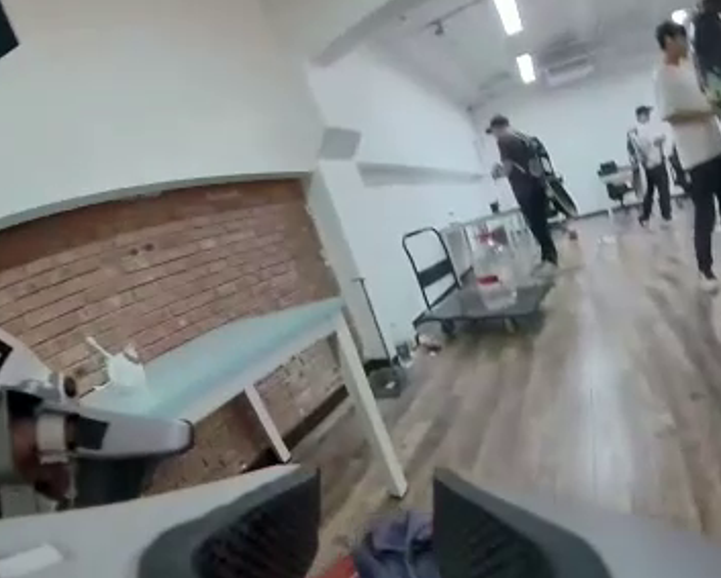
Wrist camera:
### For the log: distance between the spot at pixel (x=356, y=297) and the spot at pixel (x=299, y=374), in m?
Roughly 0.651 metres.

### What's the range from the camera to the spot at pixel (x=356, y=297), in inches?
It's about 81.3 inches away.

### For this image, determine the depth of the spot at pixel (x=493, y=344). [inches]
I'd say 75.7 inches.

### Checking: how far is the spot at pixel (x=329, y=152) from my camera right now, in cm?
The depth is 201.6 centimetres.

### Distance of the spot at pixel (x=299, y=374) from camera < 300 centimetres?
yes

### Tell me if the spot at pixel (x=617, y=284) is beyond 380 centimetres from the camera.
no

